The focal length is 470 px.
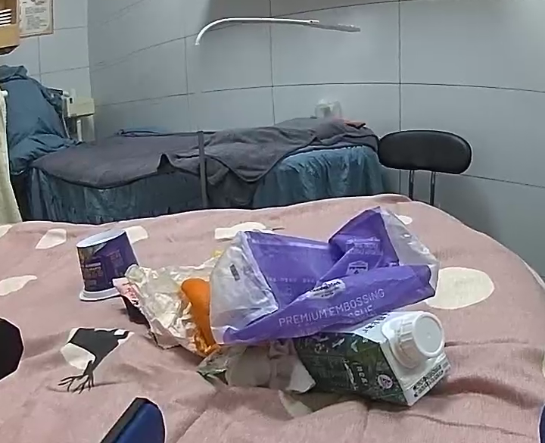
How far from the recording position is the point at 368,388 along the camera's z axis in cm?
26.7

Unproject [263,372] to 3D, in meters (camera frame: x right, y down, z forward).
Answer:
(-0.008, 0.103, 0.309)

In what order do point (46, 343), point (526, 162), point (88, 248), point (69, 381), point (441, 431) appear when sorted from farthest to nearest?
point (526, 162) → point (88, 248) → point (46, 343) → point (69, 381) → point (441, 431)

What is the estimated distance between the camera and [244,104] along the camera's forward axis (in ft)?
6.696

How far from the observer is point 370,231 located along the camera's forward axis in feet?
1.109

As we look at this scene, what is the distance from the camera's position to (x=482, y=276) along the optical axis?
15.95 inches

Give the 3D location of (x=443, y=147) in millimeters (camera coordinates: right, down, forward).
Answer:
(512, -235, 1343)

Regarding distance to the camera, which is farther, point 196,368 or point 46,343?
point 46,343

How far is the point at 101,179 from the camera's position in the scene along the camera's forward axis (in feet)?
5.207

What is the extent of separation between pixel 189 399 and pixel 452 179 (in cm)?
137.7

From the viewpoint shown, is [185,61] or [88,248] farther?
[185,61]

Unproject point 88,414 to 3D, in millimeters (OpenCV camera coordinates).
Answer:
(-130, 125, 279)

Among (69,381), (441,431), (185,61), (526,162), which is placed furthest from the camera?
(185,61)

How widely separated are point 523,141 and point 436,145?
275mm

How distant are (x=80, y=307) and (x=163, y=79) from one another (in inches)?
84.94

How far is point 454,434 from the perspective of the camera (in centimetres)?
21.5

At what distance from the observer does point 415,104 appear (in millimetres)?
1490

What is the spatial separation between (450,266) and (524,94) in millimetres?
1071

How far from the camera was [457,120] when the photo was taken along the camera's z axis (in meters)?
1.398

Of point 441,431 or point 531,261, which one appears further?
point 531,261

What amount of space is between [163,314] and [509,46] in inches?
51.54

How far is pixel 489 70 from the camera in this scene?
1.281 metres

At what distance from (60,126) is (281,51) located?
154.6 cm
